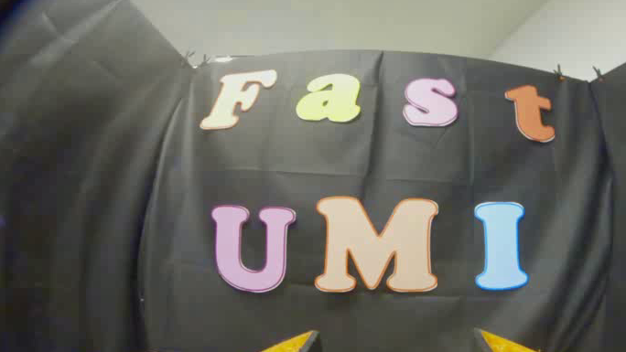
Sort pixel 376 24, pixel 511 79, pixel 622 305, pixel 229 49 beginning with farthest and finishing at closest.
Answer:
pixel 229 49, pixel 376 24, pixel 511 79, pixel 622 305

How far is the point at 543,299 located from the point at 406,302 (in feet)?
1.36

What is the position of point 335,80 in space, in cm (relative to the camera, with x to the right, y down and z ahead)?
(6.5, -42.8, 111.7)

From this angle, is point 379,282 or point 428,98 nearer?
point 379,282

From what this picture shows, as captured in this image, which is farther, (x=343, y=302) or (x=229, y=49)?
(x=229, y=49)

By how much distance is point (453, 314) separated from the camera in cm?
69.7

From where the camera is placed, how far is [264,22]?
84.62 inches

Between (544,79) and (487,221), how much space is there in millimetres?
768

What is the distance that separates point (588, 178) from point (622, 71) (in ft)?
1.78

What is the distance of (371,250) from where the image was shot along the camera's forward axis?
0.83 m

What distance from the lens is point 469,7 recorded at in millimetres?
1790

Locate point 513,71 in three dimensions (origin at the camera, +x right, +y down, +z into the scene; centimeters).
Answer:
(75.2, -52.7, 94.9)

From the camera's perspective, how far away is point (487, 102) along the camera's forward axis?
918 millimetres

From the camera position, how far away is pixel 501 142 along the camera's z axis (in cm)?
85.0

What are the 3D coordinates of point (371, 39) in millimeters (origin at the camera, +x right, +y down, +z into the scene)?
(395, -1344, 2294)

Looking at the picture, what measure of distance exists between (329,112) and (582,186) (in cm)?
91.5

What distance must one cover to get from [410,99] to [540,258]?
0.76 metres

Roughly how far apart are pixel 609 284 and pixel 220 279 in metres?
1.29

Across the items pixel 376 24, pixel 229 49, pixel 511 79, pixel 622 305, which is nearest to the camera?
pixel 622 305

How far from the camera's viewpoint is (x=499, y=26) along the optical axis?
1886mm

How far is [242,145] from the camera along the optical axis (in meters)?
1.09

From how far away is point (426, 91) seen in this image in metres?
1.00

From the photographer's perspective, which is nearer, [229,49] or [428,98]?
[428,98]
